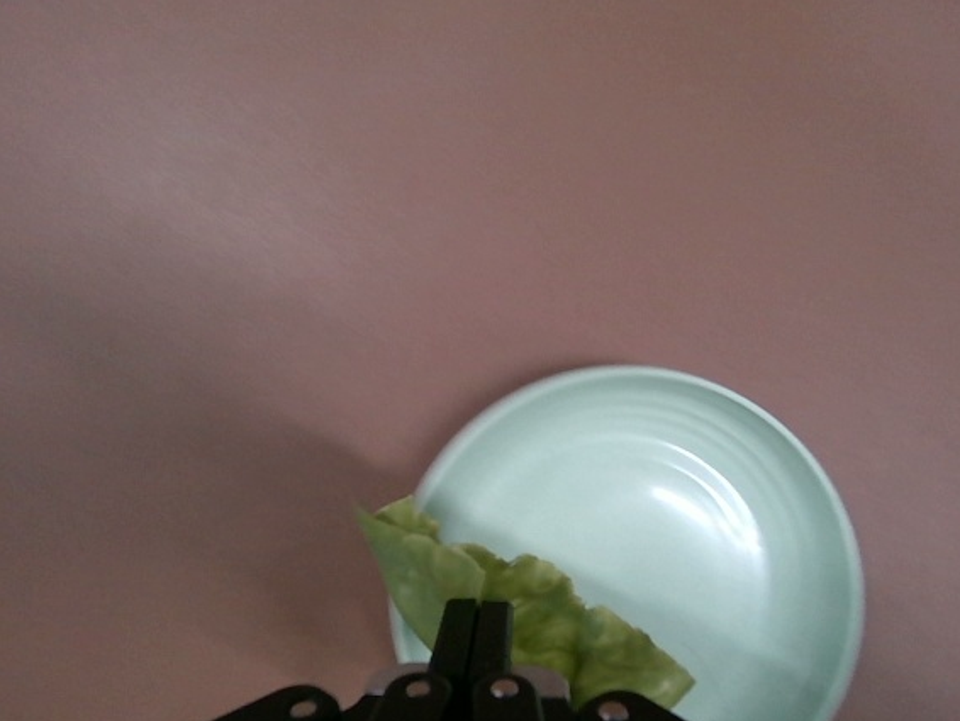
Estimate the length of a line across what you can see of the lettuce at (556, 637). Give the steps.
Actual span ≈ 9.1 cm
Edges: (374, 551), (682, 696)
Span in the image = √((682 − 374)² + (696 − 551)²) = 340 px
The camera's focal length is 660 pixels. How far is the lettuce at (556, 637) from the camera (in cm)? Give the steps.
Depth = focal length × actual span ÷ span in the image = 660 × 9.1 ÷ 340 = 17.7 cm
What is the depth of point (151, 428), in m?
0.300
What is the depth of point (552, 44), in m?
0.298
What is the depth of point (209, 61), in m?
0.297
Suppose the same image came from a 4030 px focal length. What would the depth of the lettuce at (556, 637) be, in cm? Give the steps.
Depth = focal length × actual span ÷ span in the image = 4030 × 9.1 ÷ 340 = 107.9 cm
